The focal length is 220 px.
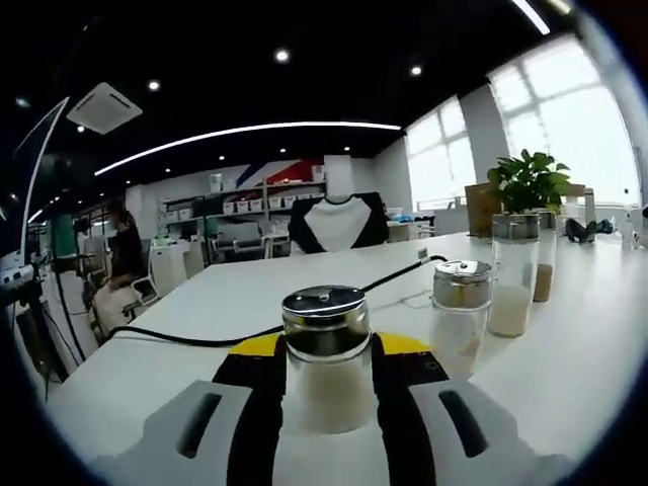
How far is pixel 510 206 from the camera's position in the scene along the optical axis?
59.0 cm

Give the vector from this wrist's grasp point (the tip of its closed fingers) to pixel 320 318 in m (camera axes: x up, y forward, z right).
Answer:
(0.016, -0.035, -0.002)

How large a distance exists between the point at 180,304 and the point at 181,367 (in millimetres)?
223

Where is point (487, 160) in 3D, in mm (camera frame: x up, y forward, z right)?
(1034, 2039, 2007)

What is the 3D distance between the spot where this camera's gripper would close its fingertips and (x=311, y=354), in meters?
0.035

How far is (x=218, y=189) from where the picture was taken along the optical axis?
4352 millimetres

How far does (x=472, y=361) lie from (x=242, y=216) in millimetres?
5056

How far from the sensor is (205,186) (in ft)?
14.409

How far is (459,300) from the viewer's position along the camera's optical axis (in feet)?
0.368

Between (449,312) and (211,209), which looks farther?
(211,209)

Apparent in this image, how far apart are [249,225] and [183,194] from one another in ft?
6.458

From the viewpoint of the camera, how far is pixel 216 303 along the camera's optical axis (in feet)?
1.109

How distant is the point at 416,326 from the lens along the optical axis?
0.711 feet

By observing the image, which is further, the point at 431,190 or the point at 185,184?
the point at 185,184

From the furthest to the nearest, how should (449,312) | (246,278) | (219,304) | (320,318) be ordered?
1. (246,278)
2. (219,304)
3. (449,312)
4. (320,318)

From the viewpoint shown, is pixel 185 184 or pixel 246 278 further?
pixel 185 184

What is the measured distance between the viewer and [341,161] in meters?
5.034

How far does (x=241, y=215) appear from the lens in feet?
15.144

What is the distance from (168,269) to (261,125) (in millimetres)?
2700

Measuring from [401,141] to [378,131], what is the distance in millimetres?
747

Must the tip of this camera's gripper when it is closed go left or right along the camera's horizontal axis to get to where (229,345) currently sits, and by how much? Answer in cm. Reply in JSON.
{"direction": "left", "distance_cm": 11.1}

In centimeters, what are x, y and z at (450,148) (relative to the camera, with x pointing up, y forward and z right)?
(145.9, 273.9, 187.2)

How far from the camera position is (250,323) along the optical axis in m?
0.259

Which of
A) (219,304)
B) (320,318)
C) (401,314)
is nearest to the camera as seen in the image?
(320,318)

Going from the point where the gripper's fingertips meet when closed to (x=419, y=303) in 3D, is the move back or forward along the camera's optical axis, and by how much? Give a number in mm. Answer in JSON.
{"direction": "forward", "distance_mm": 153}

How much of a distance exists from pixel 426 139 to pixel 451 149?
669 mm

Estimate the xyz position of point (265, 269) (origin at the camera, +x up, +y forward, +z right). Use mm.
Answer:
(-86, 619, -197)
